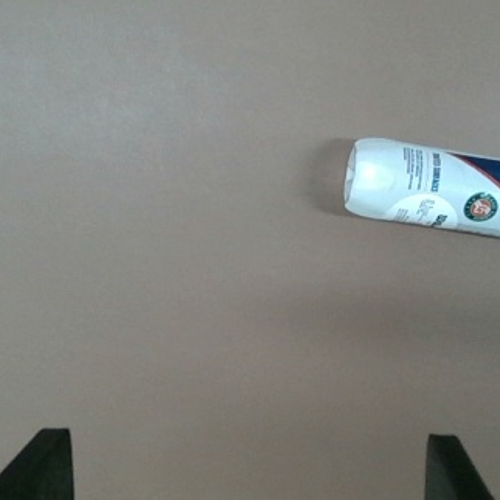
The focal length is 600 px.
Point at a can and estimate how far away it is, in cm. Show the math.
Location: (398, 180)
Edges: (458, 230), (471, 154)
Apparent size = √((471 − 458)² + (230 − 154)²) = 77 px
Actual size ≈ 7.1 cm
Distance = focal length × actual size ÷ apparent size = 600 × 7.1 ÷ 77 = 55.3 cm
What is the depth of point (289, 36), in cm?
59.0
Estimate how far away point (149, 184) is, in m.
0.605
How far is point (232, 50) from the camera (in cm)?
59.0
